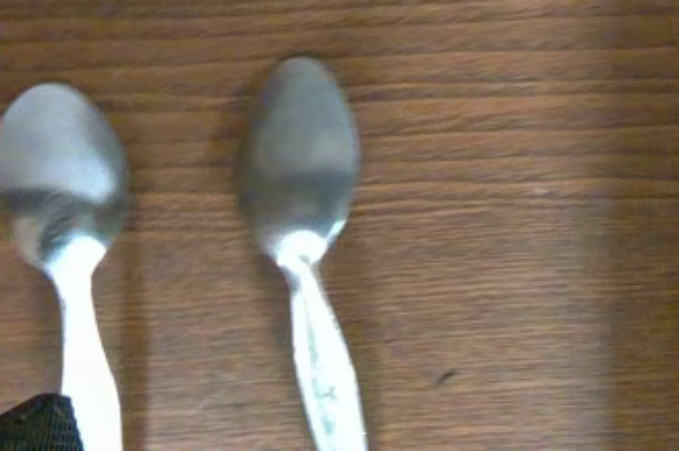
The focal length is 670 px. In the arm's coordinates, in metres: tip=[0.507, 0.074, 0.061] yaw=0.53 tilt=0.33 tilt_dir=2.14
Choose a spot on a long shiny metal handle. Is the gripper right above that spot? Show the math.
Long shiny metal handle: at (326, 373)
Going straight down, the gripper lands at: (403, 297)
Offset right in the image: about -0.018 m
Offset up in the image: about -0.015 m
Image right, in the arm's axes = (cos(yaw), sin(yaw)) = (cos(0.53), sin(0.53)) = (0.863, 0.506)
Image up, in the arm's axes = (-sin(yaw), cos(yaw)) = (-0.506, 0.863)
Move = offset right * image right + offset up * image up = -0.018 * (0.863, 0.506) + (-0.015) * (-0.506, 0.863) = (-0.008, -0.022) m
New position = tip + move = (0.507, 0.074) + (-0.008, -0.022) = (0.499, 0.052) m
Length of the move = sqrt((-0.008)^2 + (-0.022)^2) = 0.023 m
Lined up (within 0.02 m)? 0.023 >= 0.02, so no
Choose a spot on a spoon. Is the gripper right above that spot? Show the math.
Spoon: at (54, 149)
Going straight down, the gripper lands at: (403, 297)
Offset right in the image: about -0.075 m
Offset up in the image: about 0.036 m
Image right, in the arm's axes = (cos(yaw), sin(yaw)) = (cos(0.53), sin(0.53)) = (0.863, 0.506)
Image up, in the arm's axes = (-sin(yaw), cos(yaw)) = (-0.506, 0.863)
Move = offset right * image right + offset up * image up = -0.075 * (0.863, 0.506) + 0.036 * (-0.506, 0.863) = (-0.083, -0.007) m
New position = tip + move = (0.507, 0.074) + (-0.083, -0.007) = (0.424, 0.067) m
Length of the move = sqrt((-0.083)^2 + (-0.007)^2) = 0.083 m
Lined up (within 0.02 m)? 0.083 >= 0.02, so no
